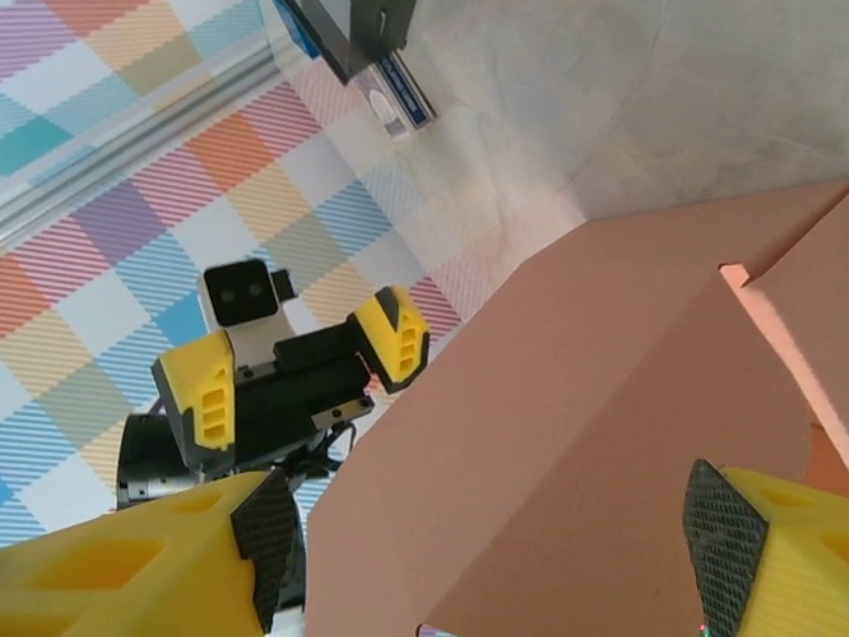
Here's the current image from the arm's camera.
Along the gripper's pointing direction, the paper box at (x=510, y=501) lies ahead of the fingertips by 2.7 centimetres.
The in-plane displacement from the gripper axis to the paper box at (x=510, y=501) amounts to 0.5 centimetres right and 2.9 centimetres down.
